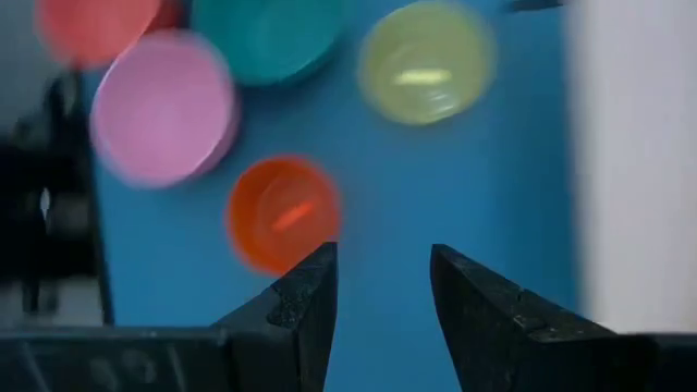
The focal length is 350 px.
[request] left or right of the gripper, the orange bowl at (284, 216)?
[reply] left
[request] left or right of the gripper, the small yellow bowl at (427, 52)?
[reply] right
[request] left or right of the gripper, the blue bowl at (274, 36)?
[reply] left
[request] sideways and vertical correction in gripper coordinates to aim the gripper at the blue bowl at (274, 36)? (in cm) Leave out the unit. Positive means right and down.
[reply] -10.0, -8.8
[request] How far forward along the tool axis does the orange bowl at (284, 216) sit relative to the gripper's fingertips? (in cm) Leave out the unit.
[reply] 27.6
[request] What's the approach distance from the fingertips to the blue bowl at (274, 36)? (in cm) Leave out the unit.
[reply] 36.5
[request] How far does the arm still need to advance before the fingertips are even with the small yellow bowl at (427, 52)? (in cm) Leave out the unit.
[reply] 33.1
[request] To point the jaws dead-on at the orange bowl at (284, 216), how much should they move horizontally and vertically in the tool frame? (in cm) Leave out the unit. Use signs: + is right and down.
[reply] -8.5, 10.7
